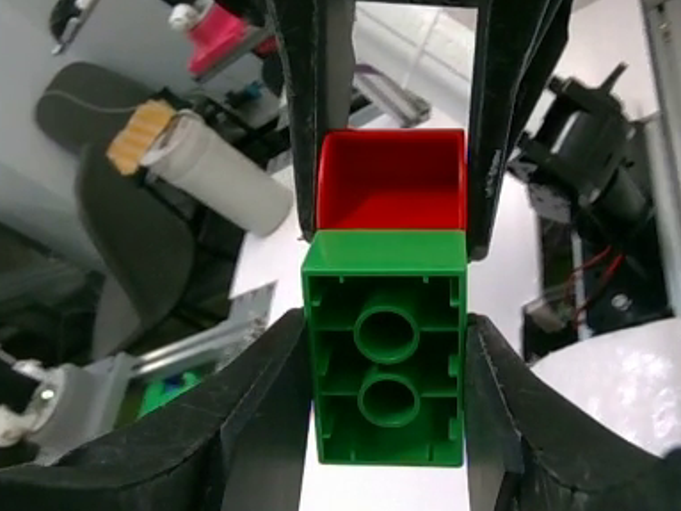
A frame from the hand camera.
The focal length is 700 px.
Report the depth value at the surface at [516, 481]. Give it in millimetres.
Around 65 millimetres.
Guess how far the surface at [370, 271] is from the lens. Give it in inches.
Around 5.1 inches.
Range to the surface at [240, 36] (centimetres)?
Around 142.6 centimetres.
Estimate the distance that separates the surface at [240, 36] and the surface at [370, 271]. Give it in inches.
Around 54.5 inches.
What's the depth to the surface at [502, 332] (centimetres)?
Around 61.2 centimetres.
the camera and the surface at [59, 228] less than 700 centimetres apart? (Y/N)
Y.
